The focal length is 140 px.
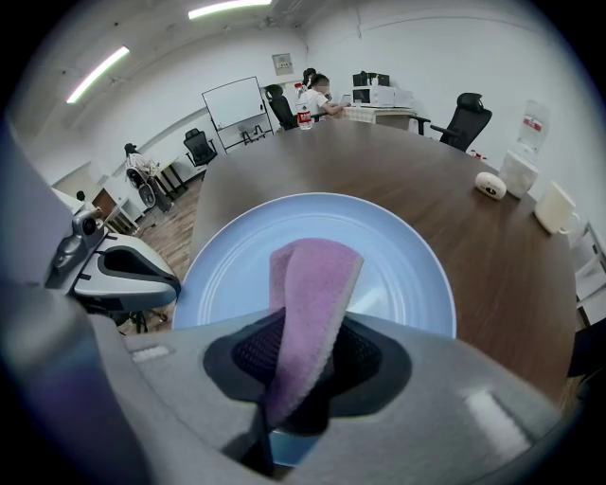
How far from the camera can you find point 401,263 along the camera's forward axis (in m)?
0.12

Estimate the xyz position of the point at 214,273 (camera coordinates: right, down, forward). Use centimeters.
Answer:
(-10.9, 4.2, 15.2)

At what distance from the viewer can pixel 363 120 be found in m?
1.43

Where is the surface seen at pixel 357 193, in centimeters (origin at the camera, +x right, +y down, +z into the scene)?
(8.4, -7.2, 22.2)

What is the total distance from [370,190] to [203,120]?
13.738 ft

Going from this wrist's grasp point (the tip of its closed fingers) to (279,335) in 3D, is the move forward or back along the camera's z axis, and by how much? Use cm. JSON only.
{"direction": "back", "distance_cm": 2.0}

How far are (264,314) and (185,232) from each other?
7.682 feet

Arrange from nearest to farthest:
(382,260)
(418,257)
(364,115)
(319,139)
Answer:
(418,257) → (382,260) → (319,139) → (364,115)

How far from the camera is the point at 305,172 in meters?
0.30

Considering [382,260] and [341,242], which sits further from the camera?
[341,242]

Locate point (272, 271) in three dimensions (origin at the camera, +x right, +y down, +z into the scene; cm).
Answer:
(-2.9, 2.9, 12.2)

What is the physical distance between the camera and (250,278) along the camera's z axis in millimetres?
154

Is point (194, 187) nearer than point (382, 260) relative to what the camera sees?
No

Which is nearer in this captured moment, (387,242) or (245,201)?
(387,242)

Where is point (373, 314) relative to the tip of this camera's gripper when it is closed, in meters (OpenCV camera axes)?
(0.067, 0.015, 0.005)

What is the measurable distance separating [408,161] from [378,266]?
11.89 inches

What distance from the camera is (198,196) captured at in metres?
2.38

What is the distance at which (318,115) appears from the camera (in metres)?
1.52

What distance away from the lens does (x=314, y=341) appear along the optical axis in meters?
0.08

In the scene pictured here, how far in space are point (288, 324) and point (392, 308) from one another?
90mm

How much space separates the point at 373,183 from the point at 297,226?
164mm

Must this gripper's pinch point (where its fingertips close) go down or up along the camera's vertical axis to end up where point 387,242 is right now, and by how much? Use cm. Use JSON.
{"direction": "up", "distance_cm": 4.9}

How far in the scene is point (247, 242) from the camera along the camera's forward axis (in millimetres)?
178

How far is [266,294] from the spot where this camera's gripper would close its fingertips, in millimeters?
49

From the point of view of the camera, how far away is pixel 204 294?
5.34 inches

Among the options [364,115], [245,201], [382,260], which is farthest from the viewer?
[364,115]

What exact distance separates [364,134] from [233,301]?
620 mm
